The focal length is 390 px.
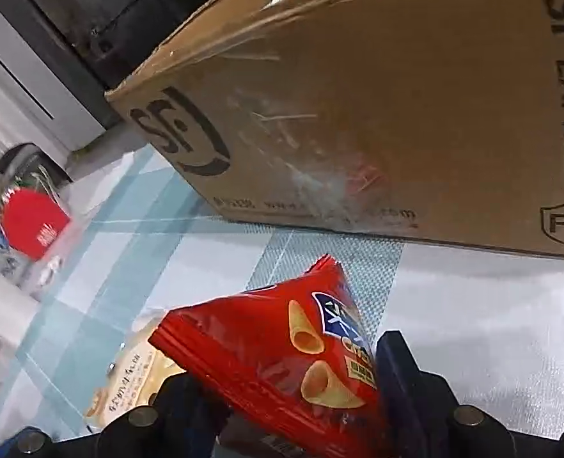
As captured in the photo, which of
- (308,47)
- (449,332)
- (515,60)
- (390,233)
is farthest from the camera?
(390,233)

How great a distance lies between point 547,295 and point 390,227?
6.7cm

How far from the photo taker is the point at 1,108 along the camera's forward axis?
285.1 cm

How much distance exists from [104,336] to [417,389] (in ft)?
0.729

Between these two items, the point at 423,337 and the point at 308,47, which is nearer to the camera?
the point at 308,47

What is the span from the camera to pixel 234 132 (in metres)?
0.144

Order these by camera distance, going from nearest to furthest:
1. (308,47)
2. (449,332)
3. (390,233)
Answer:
(308,47) → (449,332) → (390,233)

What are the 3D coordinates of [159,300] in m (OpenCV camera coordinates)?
(-0.075, 0.043, 0.230)

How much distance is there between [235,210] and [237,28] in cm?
12.5

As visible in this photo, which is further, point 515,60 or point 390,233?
point 390,233

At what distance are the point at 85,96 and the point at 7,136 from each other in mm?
979

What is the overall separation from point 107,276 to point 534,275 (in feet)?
0.949

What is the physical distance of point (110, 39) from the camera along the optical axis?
2268 millimetres

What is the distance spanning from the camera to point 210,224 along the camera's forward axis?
0.828 feet

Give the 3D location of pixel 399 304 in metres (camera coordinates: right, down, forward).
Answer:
(0.044, 0.028, 0.143)

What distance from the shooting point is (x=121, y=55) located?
2.375m

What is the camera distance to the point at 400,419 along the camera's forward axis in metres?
0.079

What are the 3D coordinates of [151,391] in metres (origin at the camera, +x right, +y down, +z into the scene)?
(-0.057, 0.069, 0.154)

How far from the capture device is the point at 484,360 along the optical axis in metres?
0.111

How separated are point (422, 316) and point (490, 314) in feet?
0.083

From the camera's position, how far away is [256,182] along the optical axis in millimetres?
172

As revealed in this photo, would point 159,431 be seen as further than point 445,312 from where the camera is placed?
No

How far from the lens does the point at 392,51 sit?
83 mm
